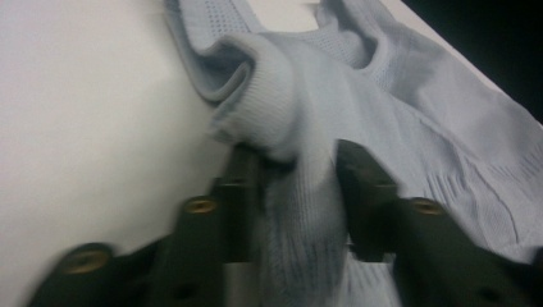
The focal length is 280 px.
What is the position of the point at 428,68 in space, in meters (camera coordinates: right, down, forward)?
(0.135, -0.074, 0.238)

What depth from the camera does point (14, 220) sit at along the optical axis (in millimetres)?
103

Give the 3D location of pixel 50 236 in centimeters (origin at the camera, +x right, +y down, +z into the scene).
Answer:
(-8.4, 3.1, 10.4)

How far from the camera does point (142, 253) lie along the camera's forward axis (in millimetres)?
67

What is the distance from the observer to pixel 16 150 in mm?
116

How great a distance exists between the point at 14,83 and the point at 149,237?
3.95 inches

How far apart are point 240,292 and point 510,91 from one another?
45.4cm

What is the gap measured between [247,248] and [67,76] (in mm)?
137

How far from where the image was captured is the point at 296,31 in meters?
0.250

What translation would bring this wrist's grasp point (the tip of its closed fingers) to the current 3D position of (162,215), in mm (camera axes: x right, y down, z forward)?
(-58, 20, 9)

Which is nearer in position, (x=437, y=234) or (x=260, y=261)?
(x=437, y=234)

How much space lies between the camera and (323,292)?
0.089 metres

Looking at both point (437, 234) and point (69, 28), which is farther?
point (69, 28)

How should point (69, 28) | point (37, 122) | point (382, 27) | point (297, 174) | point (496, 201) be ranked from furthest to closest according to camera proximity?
point (382, 27) → point (496, 201) → point (69, 28) → point (37, 122) → point (297, 174)

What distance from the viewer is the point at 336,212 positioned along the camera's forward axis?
9.3cm

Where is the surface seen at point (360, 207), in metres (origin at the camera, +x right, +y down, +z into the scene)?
(0.026, 0.015, 0.080)

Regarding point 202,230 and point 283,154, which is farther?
point 283,154

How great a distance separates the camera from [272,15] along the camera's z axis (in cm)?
25.0

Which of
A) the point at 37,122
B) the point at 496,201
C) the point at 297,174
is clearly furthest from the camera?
the point at 496,201

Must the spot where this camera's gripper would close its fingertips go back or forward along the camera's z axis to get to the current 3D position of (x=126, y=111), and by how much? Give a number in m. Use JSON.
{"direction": "forward", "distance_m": 0.031}

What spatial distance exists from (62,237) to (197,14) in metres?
0.143

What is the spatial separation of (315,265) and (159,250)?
1.90 inches

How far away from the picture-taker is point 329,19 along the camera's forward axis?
270mm

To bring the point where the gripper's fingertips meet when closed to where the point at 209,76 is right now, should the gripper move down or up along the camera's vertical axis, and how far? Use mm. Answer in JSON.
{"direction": "up", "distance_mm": 55}

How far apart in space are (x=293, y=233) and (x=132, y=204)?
0.074 metres

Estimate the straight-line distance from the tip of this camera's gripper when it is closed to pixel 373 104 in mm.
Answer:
116

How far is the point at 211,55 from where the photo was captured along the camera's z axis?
161 mm
